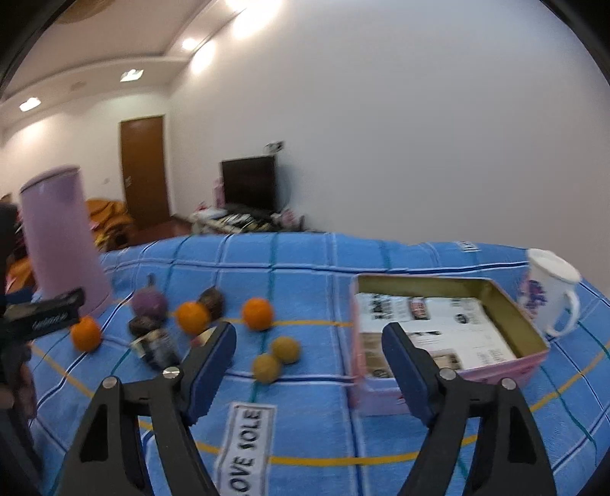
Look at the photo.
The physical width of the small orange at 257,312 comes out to 3.4 cm.
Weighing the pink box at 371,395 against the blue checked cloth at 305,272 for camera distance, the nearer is the pink box.
